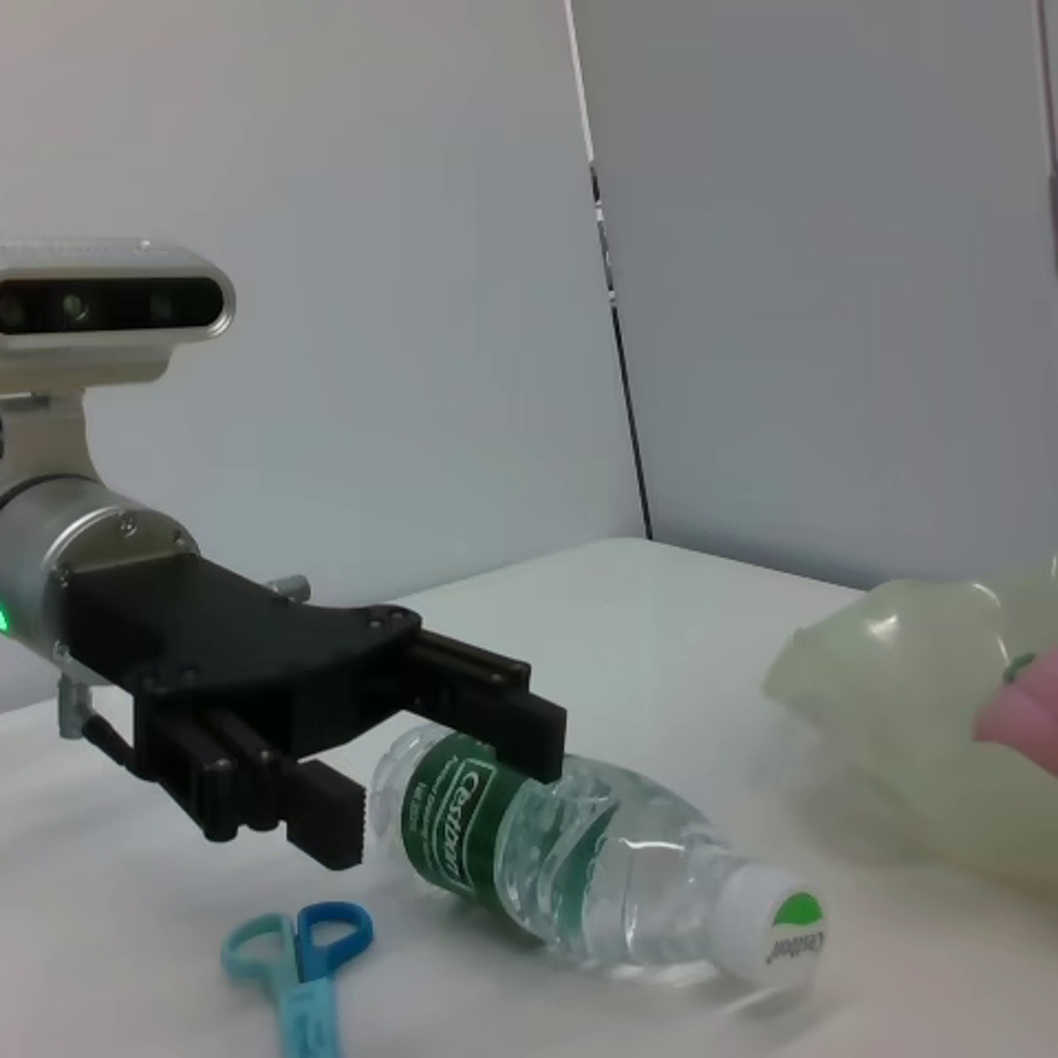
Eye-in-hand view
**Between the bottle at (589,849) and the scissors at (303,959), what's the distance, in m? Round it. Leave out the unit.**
0.12

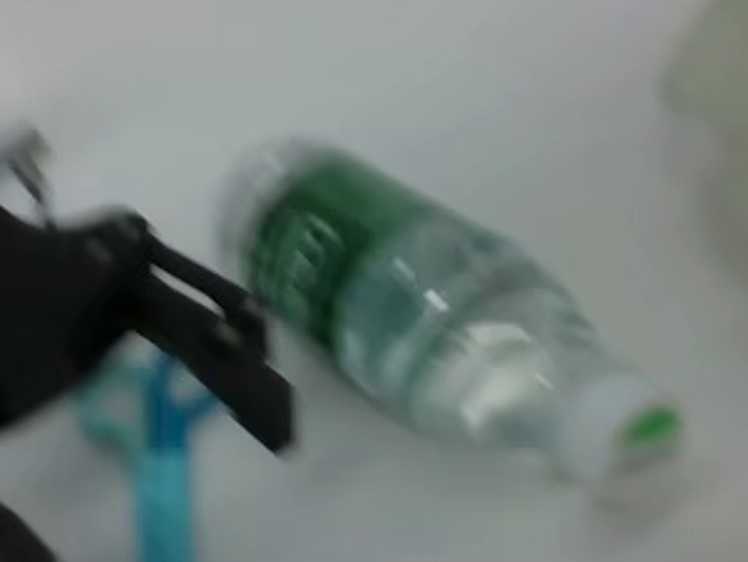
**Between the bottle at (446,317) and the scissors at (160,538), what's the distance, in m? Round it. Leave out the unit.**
0.11

